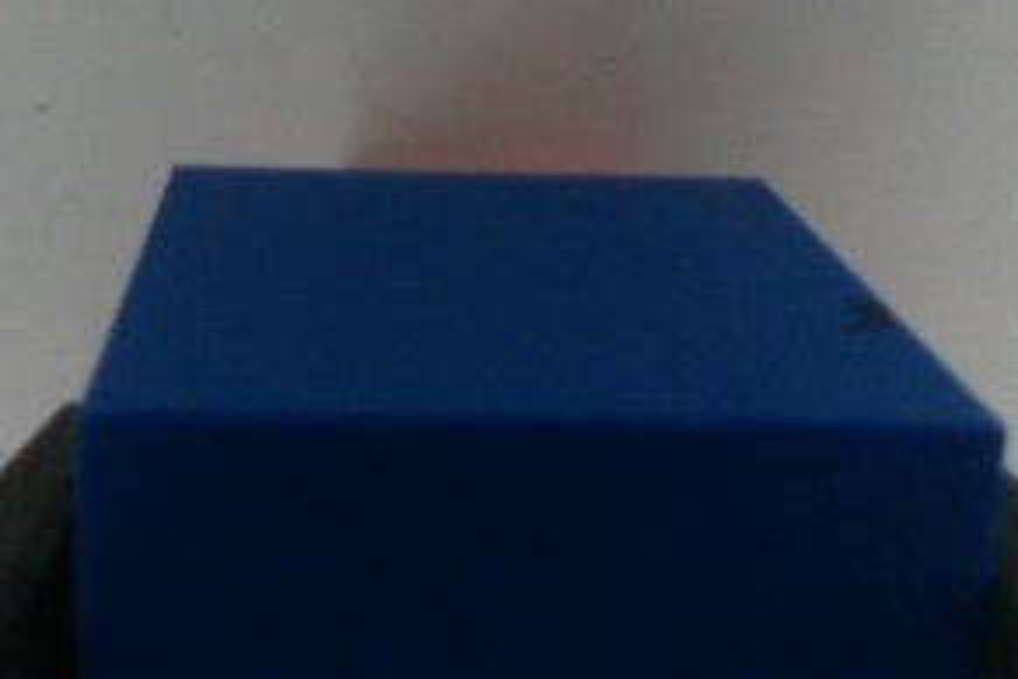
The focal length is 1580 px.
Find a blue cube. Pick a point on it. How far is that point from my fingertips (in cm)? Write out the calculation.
Where the fingertips would meet: pixel (480, 541), depth ≈ 11.9 cm
Blue cube: pixel (543, 467), depth ≈ 10.7 cm
Ahead = object depth - fingertip depth = 10.7 - 11.9 = -1.2 cm
Right of the fingertips ≈ 0.4 cm
Down from the fingertips ≈ -0.8 cm
Straight-line distance = √(ahead² + right² + down²) = √((-1.2)² + 0.4² + (-0.8)²) = 1.5 cm
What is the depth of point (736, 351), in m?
0.124
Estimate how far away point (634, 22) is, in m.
0.252
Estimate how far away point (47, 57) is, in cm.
25.0
